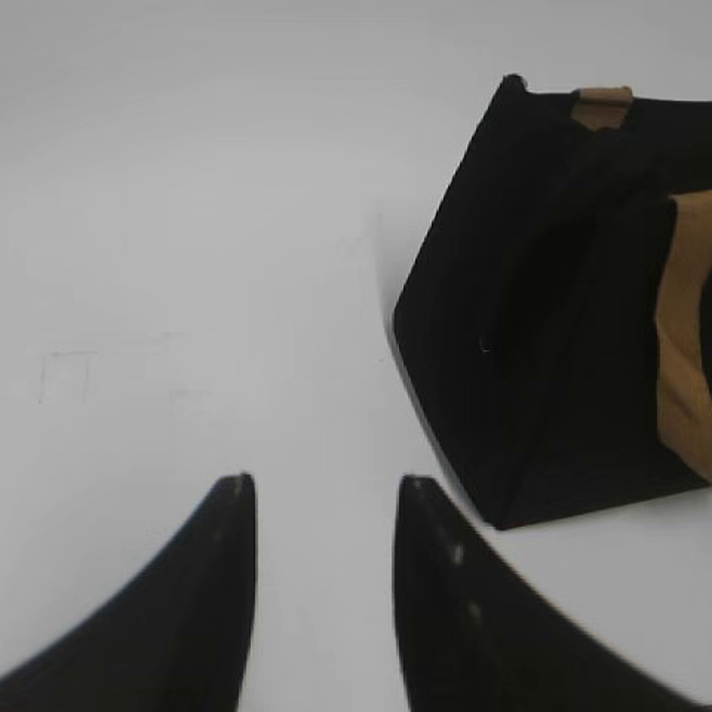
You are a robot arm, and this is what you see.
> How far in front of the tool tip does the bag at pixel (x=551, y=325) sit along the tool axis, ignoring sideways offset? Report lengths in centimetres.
19.0 centimeters.
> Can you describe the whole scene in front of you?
I'm looking at a plain, pale grey-white surface with a few faint marks on it. A black fabric item with tan strap-like parts, which looks like a bag, is at the right and runs out of view. The two dark fingers of my gripper reach in from the bottom.
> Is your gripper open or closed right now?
It is open, with a clear gap between its fingers.
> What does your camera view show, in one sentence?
It shows a black fabric item with tan straps, probably a bag, on a pale surface beyond my two dark gripper fingers.
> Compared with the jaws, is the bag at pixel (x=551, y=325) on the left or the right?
Right.
